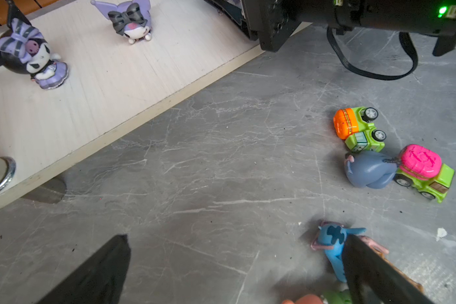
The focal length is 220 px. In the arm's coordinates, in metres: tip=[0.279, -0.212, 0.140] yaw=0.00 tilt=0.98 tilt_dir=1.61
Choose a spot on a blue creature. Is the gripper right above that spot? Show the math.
Blue creature: at (370, 168)
Where the gripper would land: (240, 252)
Gap right in the image ≈ 0.120 m
Gap up in the image ≈ 0.061 m
Image right, in the arm's axes = (cos(yaw), sin(yaw)) = (cos(0.00), sin(0.00)) = (1.000, 0.000)
Image up, in the arm's axes = (-sin(yaw), cos(yaw)) = (0.000, 1.000)
Move = gap right × image right + gap up × image up = 0.120 × (1.000, 0.000) + 0.061 × (0.000, 1.000) = (0.120, 0.061) m
New position = tip + move = (0.279, -0.212) + (0.120, 0.061) = (0.399, -0.151) m
Distance to move = √(0.120² + 0.061²) = 0.135 m
Lined up (within 0.02 m)? 0.135 ≥ 0.02, so no
